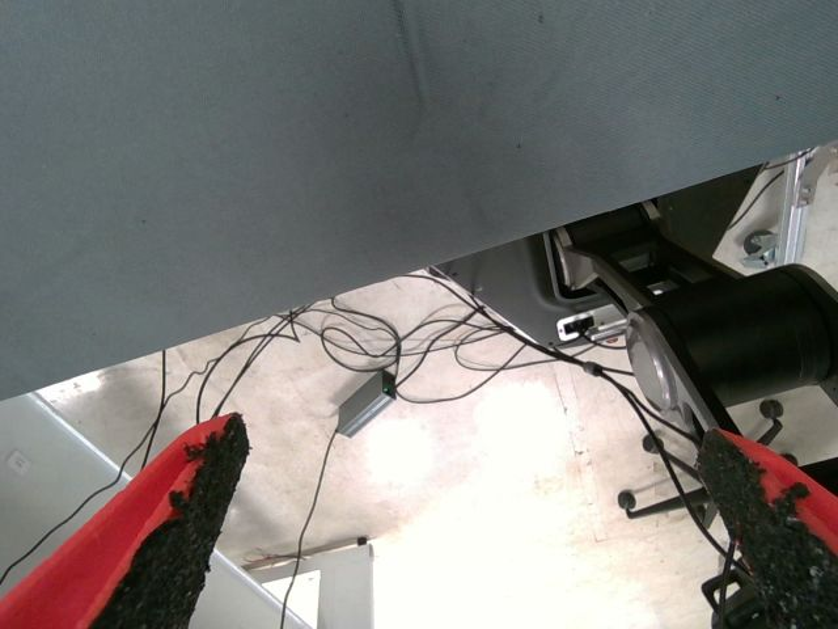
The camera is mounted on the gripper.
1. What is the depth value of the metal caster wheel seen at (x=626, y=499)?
74.8 in
